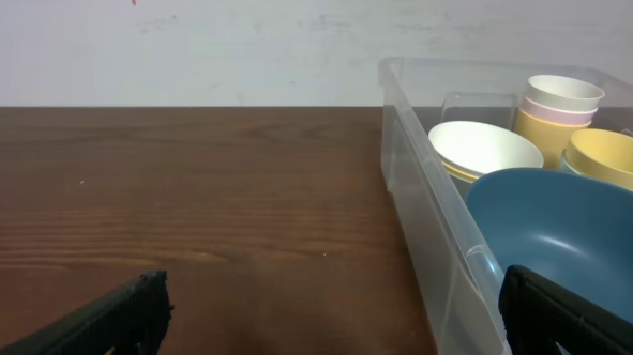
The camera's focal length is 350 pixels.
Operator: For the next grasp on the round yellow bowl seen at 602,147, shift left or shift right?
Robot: To reach the round yellow bowl seen at 602,147, the hand has to go right.
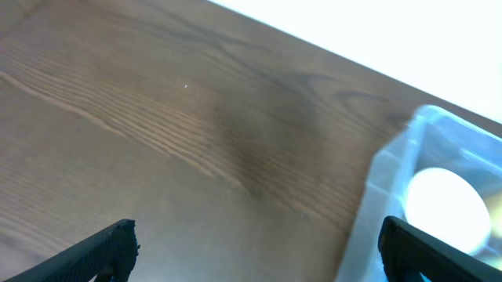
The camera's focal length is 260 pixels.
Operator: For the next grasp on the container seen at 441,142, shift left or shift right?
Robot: To reach the container, the hand has to go right.
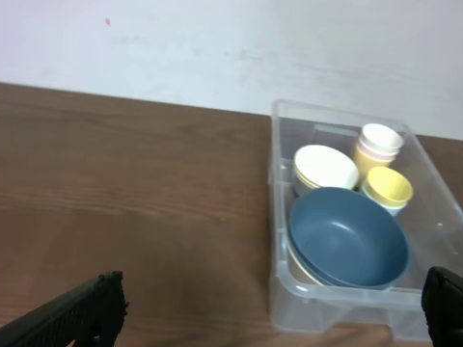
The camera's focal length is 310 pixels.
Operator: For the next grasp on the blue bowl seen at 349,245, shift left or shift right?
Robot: To reach the blue bowl, the hand has to go right.
